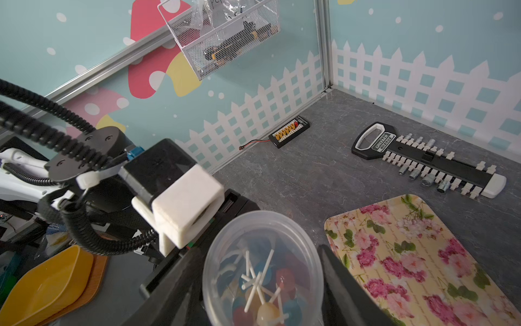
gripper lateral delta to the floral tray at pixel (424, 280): Right by 29.9 cm
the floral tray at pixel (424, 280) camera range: 32.6 cm
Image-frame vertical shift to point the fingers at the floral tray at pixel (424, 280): Down
